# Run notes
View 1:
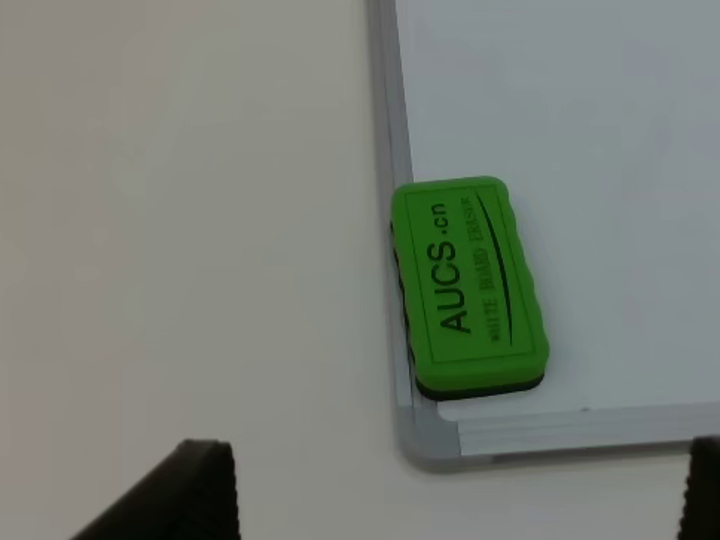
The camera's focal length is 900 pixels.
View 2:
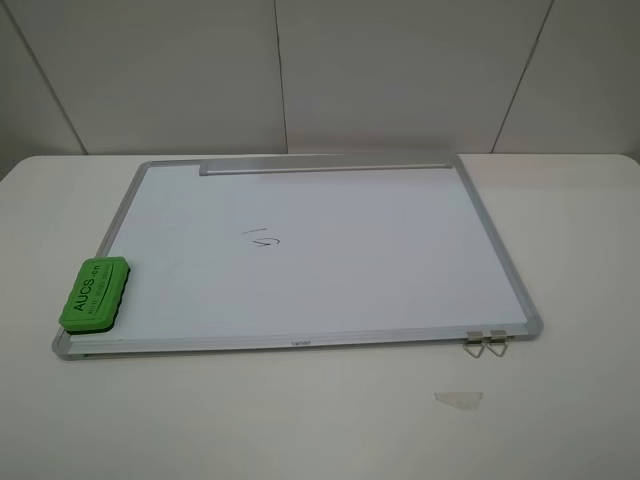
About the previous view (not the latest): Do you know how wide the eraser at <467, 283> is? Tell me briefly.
About 5.8 cm.
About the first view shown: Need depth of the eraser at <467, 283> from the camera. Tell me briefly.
That's 39.7 cm.
